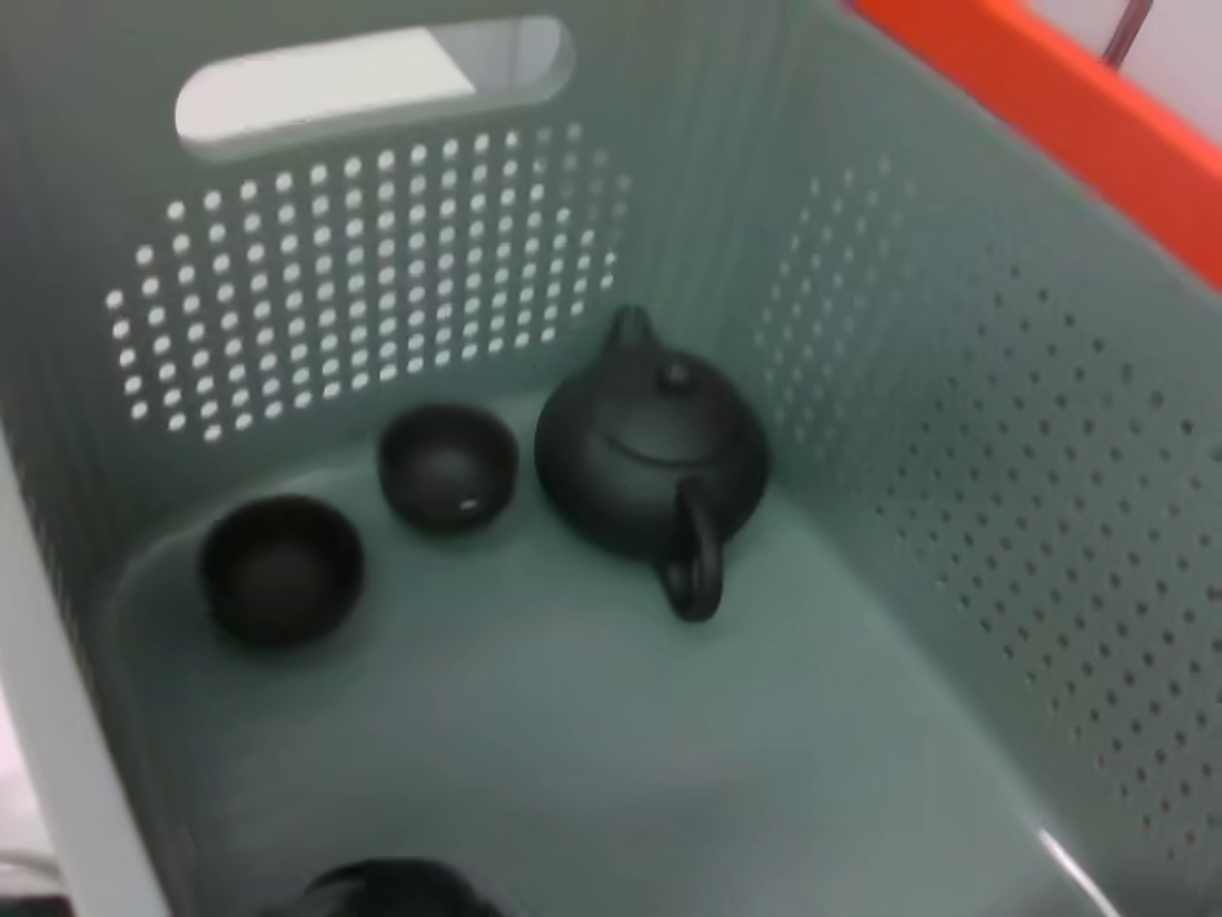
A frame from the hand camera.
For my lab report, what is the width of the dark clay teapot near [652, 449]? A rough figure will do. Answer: 0.08 m
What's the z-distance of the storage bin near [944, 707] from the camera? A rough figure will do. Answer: 0.39 m
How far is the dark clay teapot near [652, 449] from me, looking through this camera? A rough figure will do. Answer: 0.39 m
